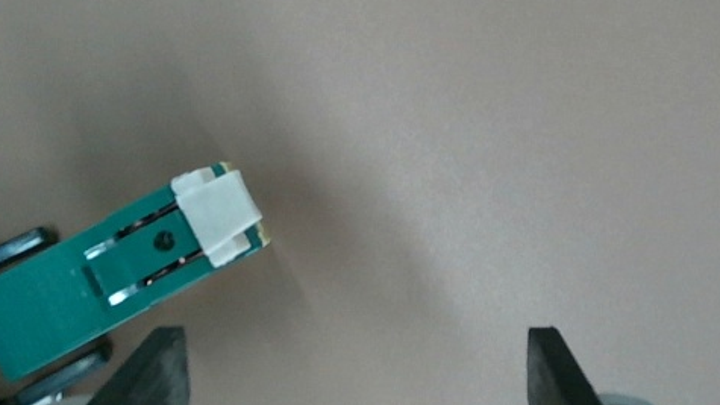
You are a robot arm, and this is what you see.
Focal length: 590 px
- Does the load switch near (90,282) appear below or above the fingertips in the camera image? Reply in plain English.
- The load switch near (90,282) appears above the fingertips in the camera image.
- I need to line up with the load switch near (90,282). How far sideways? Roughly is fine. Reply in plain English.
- Seen from the wrist camera, the load switch near (90,282) is offset from the fingertips by 116mm to the left.
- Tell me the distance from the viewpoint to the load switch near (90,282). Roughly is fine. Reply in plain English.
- The photo places the load switch near (90,282) at a depth of 245mm.
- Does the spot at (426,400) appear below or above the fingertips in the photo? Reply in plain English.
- In the photo, the spot at (426,400) is below the fingertips.
